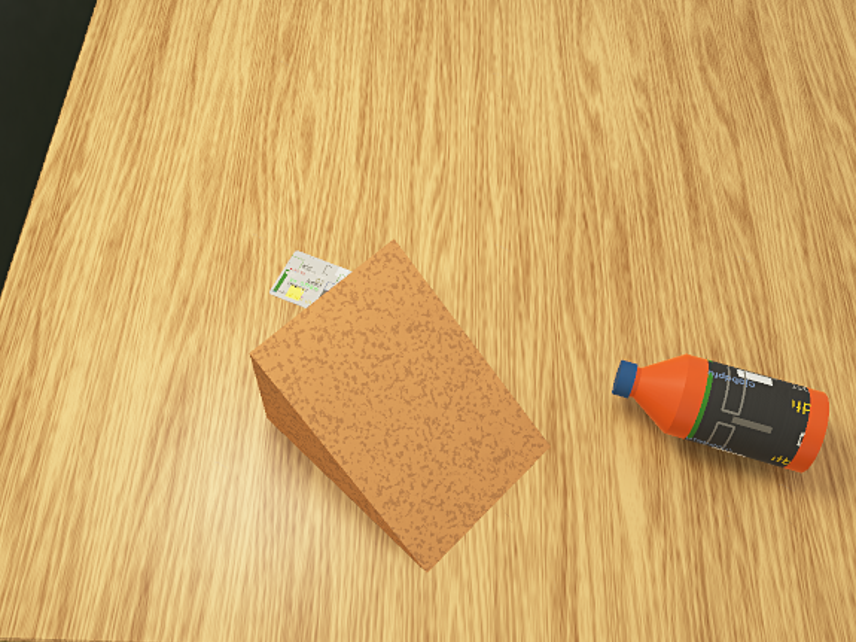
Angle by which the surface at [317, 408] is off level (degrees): 30°
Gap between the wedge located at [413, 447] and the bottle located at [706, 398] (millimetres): 68 mm
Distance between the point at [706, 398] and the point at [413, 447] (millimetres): 236 mm
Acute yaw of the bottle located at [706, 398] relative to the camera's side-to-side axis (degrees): 17°
